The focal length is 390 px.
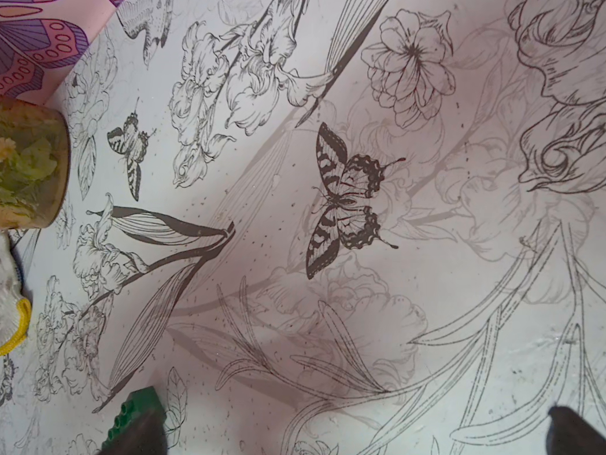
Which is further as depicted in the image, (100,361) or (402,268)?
(100,361)

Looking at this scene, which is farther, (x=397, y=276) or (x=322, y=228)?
(x=322, y=228)

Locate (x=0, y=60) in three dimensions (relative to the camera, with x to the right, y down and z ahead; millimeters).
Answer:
(-371, -196, 534)

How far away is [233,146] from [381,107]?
0.130m

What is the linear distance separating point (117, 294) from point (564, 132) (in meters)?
0.404

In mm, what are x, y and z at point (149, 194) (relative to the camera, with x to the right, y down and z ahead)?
(-138, -29, 382)

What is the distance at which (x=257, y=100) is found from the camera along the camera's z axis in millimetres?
290

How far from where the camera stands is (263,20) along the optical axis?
28.6 centimetres

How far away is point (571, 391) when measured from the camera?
15.3 cm

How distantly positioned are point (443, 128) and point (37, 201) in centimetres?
48.8

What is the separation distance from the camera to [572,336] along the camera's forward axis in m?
0.152

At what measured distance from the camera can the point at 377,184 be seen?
0.718 ft

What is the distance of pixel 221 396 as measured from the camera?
0.304 m

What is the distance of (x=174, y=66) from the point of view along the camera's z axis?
0.363 metres

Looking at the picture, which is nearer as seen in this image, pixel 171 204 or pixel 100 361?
pixel 171 204

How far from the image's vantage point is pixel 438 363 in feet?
0.630

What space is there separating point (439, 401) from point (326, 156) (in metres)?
0.144

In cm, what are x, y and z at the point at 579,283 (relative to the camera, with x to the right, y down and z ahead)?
(11.7, 2.2, 15.1)

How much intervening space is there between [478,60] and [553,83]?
38mm

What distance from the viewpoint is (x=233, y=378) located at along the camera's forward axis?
11.67 inches

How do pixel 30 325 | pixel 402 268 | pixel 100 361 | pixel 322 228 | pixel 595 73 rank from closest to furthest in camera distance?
1. pixel 595 73
2. pixel 402 268
3. pixel 322 228
4. pixel 100 361
5. pixel 30 325

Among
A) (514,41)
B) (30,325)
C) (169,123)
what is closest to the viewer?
(514,41)

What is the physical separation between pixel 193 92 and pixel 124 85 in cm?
12.5
